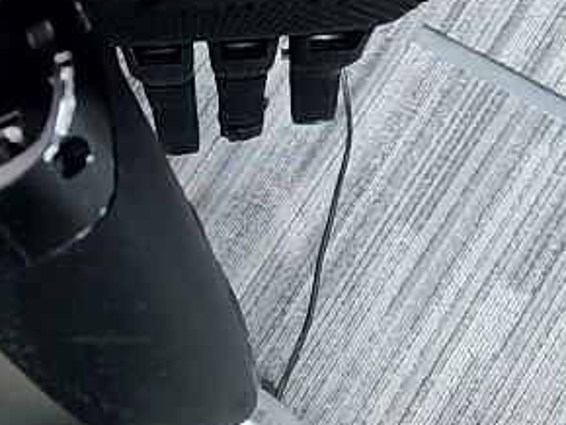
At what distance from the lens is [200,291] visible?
0.105m

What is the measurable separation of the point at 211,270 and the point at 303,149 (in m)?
0.453

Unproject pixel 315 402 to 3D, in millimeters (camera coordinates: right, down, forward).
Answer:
(25, 164, 530)

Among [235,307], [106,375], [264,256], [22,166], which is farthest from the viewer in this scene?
[264,256]

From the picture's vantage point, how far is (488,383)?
21.53 inches

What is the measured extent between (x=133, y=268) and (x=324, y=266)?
47.0cm

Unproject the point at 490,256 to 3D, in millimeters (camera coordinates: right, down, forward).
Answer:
(179, 38, 565)

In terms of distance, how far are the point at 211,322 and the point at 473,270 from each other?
19.09 inches

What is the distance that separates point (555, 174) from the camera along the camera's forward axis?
0.581m

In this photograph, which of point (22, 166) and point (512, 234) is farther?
point (512, 234)

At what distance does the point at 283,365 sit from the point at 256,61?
451 mm

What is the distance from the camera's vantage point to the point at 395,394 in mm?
538

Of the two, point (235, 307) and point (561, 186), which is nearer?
point (235, 307)

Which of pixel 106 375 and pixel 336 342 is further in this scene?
pixel 336 342

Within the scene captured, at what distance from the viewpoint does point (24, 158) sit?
6.5 cm

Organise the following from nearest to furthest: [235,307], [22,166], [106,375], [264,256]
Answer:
[22,166]
[106,375]
[235,307]
[264,256]

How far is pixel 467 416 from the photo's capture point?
0.541 m

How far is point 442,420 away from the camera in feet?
1.766

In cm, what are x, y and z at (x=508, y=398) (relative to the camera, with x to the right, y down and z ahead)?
(18.5, 15.7, 54.6)

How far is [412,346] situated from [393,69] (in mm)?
256

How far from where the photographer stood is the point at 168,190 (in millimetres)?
89

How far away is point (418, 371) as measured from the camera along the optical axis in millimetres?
543

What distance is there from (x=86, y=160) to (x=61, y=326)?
28mm
